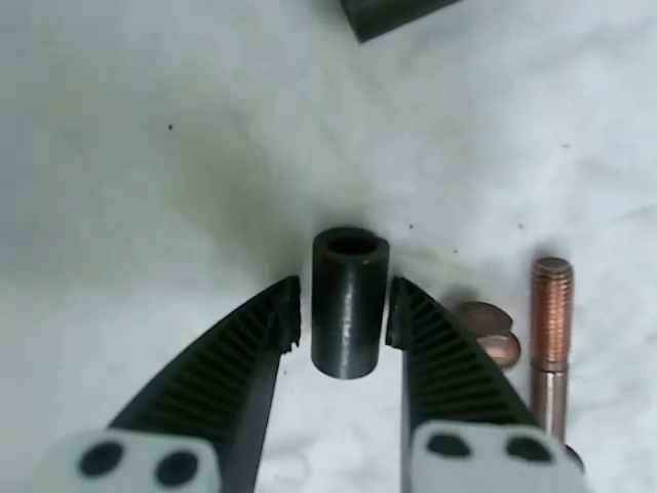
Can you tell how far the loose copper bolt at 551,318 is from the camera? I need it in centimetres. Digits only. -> 14.4
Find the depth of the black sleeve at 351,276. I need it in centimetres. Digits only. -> 12.6
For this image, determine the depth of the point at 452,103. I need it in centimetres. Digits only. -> 12.7
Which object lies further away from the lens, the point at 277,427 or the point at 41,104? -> point at 277,427
